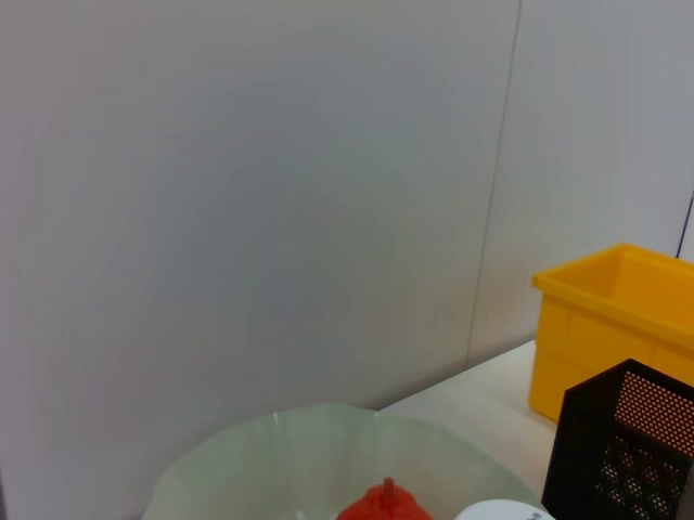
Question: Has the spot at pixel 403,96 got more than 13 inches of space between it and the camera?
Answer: yes

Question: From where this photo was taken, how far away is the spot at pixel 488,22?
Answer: about 19.1 inches

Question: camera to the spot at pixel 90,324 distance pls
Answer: about 14.1 inches

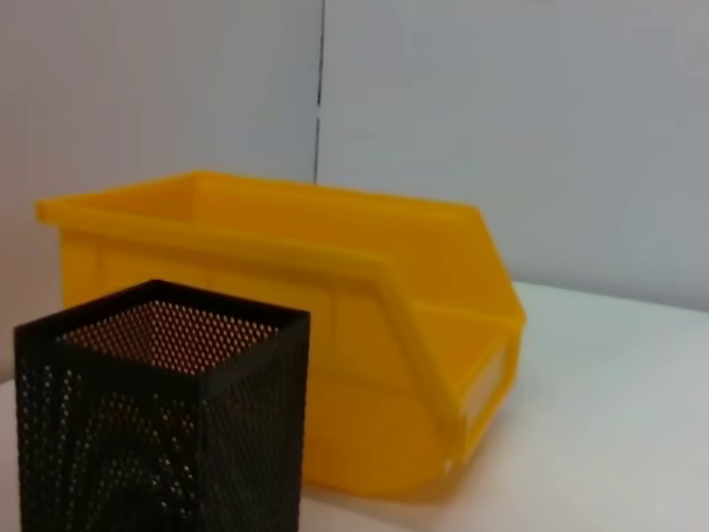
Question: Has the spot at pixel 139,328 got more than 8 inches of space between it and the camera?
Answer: yes

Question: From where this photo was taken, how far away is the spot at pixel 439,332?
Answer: about 18.6 inches

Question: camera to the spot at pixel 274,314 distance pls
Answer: about 12.2 inches

